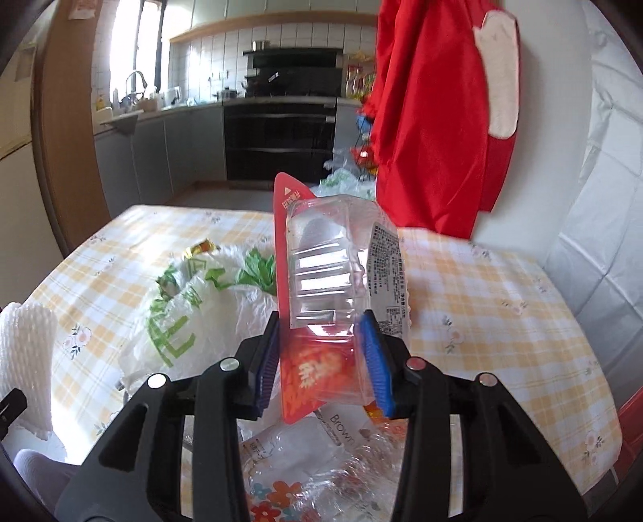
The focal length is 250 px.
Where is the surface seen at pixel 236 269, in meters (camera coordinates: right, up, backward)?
(-0.078, -0.011, -0.216)

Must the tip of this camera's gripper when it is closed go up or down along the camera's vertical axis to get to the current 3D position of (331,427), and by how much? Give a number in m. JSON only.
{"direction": "down", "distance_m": 0.111}

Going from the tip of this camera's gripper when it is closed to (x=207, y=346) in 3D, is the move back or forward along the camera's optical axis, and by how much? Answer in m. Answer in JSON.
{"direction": "forward", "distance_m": 0.042}

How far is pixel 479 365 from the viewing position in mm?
258

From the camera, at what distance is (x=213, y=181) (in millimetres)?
1974

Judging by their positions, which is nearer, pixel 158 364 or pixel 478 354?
pixel 158 364

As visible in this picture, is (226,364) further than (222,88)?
No

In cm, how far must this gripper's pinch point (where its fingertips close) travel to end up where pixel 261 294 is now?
9.0

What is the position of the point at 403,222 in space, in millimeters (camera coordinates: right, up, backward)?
(183, 79, -537)

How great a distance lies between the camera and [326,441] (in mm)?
167

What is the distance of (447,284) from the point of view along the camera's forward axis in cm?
39.5

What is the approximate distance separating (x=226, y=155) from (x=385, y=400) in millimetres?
2161

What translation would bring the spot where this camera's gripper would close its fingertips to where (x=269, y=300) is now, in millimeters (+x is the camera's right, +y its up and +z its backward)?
(-45, 1, -73)

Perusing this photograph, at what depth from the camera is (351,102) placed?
1506mm

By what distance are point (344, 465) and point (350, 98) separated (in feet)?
6.58

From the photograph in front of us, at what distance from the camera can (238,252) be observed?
0.24 m

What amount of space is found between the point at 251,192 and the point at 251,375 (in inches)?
80.04

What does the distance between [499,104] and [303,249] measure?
47.9cm

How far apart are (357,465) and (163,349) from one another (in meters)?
0.18

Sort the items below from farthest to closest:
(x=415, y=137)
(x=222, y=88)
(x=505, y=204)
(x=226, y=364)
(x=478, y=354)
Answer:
(x=222, y=88) → (x=505, y=204) → (x=415, y=137) → (x=478, y=354) → (x=226, y=364)

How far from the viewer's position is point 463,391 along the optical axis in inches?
2.43

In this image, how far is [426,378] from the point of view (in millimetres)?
65

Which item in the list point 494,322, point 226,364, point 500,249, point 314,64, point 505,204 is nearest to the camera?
point 226,364

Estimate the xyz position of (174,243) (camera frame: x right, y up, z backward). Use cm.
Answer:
(-30.4, 2.8, -44.3)

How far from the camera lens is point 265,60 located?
1.68 metres

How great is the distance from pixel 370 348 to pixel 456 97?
475 millimetres

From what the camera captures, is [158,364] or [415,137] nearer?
[158,364]
